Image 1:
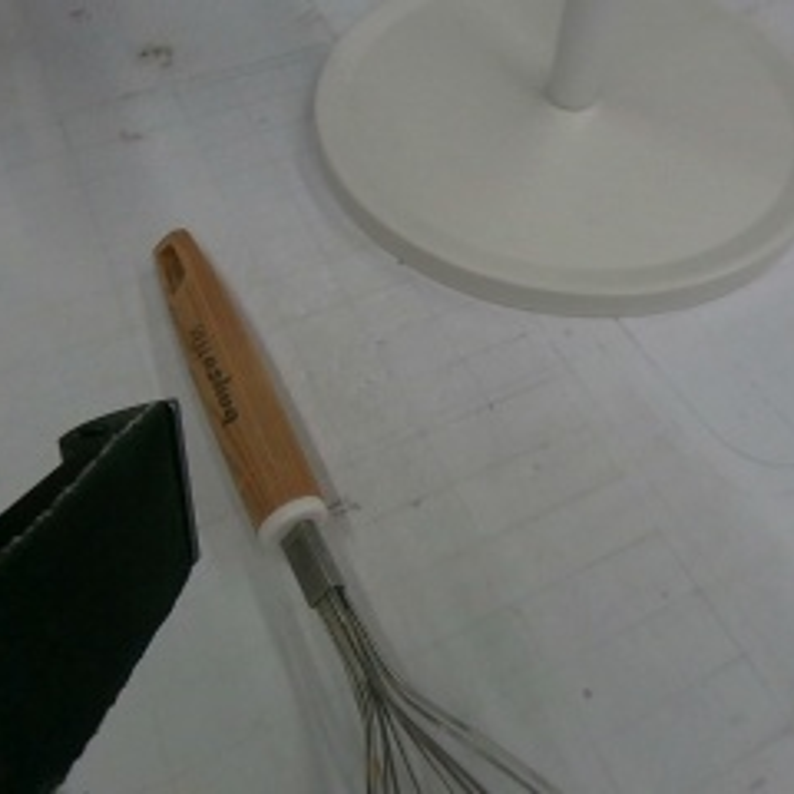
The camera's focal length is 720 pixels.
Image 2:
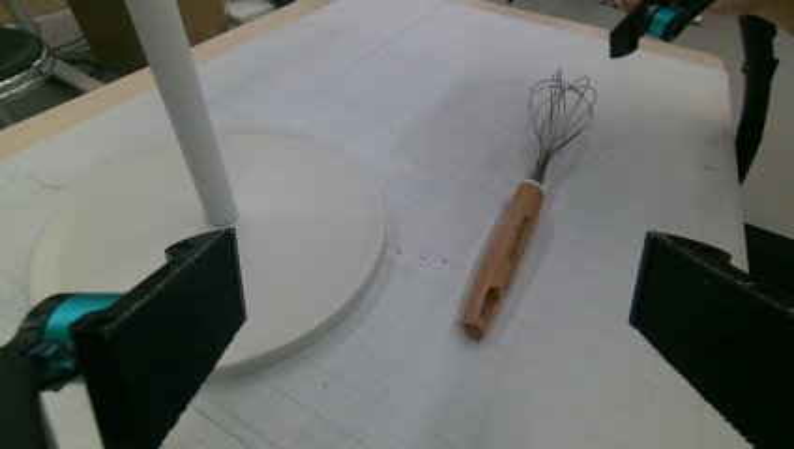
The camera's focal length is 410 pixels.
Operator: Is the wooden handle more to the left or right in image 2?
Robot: right
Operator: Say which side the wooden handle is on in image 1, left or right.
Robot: left
